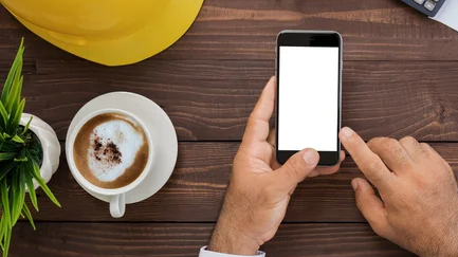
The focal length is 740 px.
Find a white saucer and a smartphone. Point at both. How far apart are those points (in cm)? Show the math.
White saucer: pixel (156, 132), depth ≈ 84.9 cm
Smartphone: pixel (308, 94), depth ≈ 81.9 cm
Gap across the image ≈ 18.0 cm
Depth gap = 84.9 − 81.9 = 3.0 cm
Straight-line distance = √(gap across the image² + depth gap²) = √(18.0² + 3.0²) = 18.2 cm
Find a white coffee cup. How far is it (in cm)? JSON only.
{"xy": [103, 191], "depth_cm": 78.2}
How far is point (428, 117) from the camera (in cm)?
86.2
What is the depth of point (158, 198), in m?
0.868
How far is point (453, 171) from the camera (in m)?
0.862
